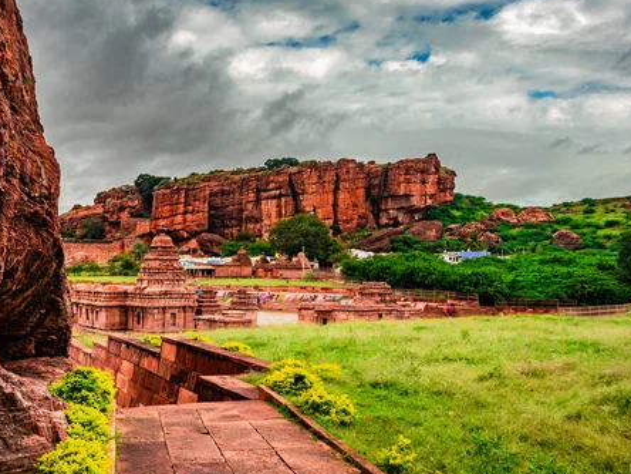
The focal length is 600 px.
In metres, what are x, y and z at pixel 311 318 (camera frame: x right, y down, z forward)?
(-0.18, 3.65, 26.98)

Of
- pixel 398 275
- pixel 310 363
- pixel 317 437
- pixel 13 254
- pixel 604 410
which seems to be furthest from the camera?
pixel 398 275

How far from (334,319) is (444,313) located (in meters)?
7.79

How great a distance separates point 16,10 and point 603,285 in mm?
37281

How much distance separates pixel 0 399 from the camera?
386 cm

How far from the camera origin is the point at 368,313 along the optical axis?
27374mm

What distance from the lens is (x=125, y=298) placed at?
25.1m

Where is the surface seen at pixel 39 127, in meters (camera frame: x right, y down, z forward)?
(-2.92, -1.16, 6.14)

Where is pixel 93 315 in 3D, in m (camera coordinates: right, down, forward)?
(-9.66, 3.40, 25.38)

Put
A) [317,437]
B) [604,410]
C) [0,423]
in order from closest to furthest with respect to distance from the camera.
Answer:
[0,423] → [317,437] → [604,410]

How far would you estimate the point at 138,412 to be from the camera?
7.16 metres

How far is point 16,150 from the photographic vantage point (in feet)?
16.6

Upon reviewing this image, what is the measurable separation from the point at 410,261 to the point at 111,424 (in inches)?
1930

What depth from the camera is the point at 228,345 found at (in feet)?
36.6

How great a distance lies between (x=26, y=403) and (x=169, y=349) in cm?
670

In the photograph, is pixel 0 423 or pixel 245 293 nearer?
pixel 0 423

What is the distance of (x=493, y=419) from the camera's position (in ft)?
23.1

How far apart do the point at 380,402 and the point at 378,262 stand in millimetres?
42872

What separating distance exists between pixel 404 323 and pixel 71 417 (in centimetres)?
1617

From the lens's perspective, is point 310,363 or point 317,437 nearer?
point 317,437

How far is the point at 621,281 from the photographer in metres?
41.8

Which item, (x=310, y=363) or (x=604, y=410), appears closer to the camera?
(x=604, y=410)

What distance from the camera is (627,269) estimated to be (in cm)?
4263
